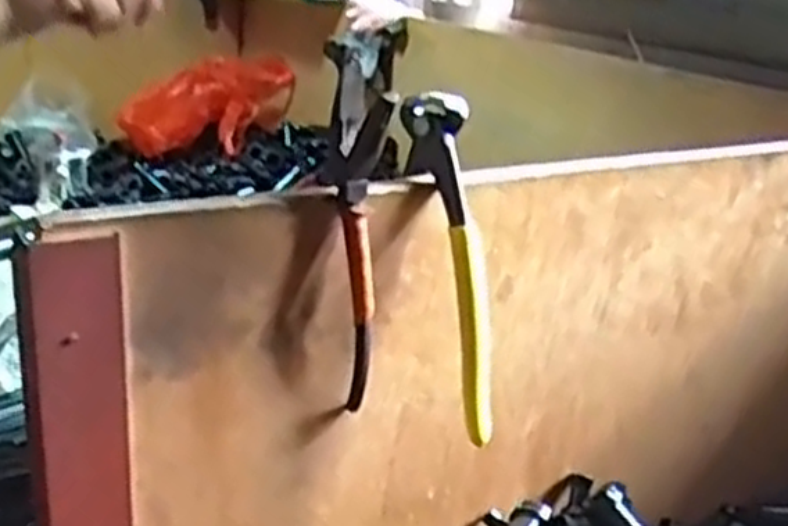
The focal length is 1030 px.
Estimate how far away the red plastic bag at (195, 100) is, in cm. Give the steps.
Endpoints: (118, 112), (289, 105)
Actual size: about 25.7 cm
Size in pixels = sqrt((289 - 118)^2 + (112 - 105)^2) = 171 px
Distance from the camera = focal length * actual size / size in pixels = 1030 * 25.7 / 171 = 154.8 cm
